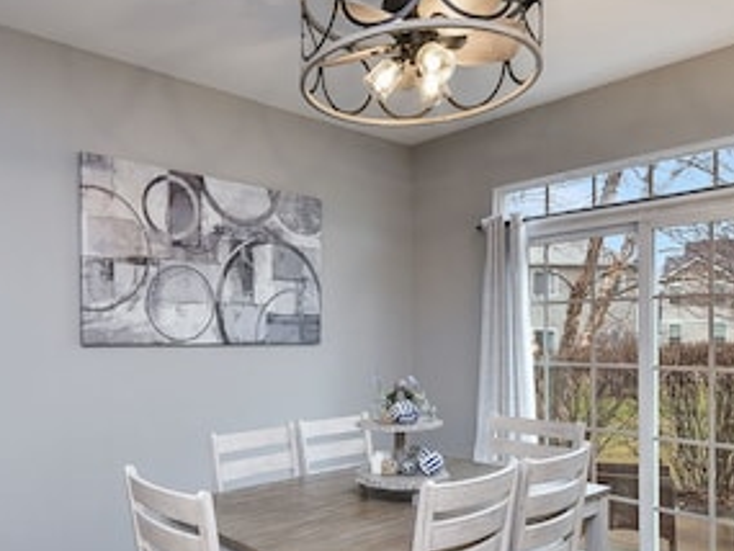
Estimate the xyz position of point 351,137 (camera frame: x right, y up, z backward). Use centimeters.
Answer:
(-13, 85, -425)

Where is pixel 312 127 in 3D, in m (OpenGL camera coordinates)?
(-0.36, 0.87, -4.03)

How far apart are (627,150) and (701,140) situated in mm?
344

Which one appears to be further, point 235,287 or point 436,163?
point 436,163

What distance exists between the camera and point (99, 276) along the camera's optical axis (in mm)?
2894

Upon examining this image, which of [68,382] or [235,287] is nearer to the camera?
[68,382]

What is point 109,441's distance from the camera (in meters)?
2.89

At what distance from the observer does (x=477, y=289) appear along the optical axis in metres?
4.20

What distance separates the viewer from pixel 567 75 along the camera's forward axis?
3.52 m

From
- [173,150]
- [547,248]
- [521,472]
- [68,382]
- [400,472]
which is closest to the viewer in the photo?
[521,472]

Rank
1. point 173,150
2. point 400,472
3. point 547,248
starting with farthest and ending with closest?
point 547,248 > point 173,150 > point 400,472

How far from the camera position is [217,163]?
3465 mm

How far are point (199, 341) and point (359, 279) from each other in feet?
4.18

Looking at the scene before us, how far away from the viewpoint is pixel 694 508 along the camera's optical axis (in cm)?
327

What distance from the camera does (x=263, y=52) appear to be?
312cm

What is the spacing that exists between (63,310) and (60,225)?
384 mm

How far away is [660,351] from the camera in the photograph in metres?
3.44

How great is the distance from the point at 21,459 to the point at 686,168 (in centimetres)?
342

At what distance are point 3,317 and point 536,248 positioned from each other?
291 centimetres

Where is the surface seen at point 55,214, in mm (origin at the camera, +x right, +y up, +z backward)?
(-1416, 262, -2803)

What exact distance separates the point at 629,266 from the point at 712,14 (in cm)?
121

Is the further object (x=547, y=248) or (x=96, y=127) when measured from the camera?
(x=547, y=248)

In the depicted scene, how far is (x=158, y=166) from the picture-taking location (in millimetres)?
3179
